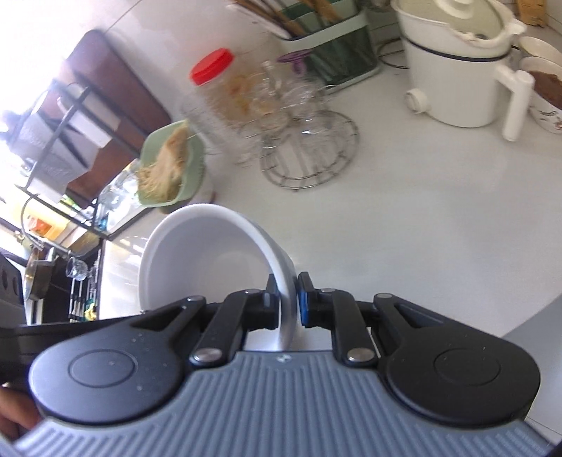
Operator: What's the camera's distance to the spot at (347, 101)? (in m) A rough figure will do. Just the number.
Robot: 0.44
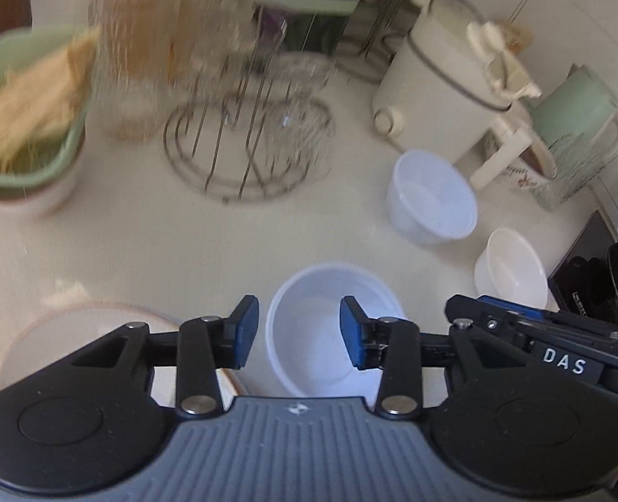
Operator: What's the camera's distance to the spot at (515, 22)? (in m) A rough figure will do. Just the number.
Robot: 0.69
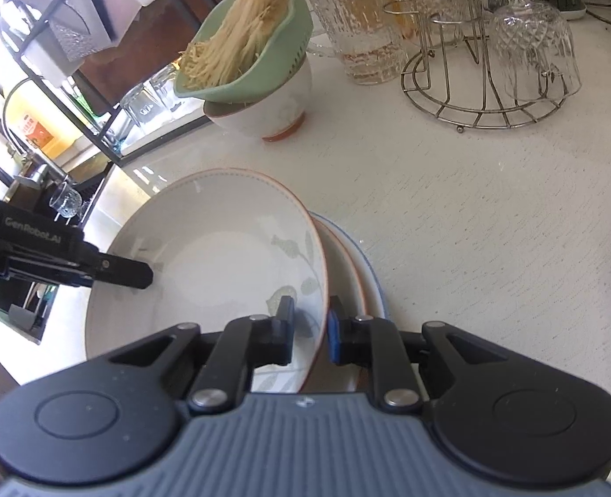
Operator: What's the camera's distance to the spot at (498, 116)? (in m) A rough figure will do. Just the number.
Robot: 0.22
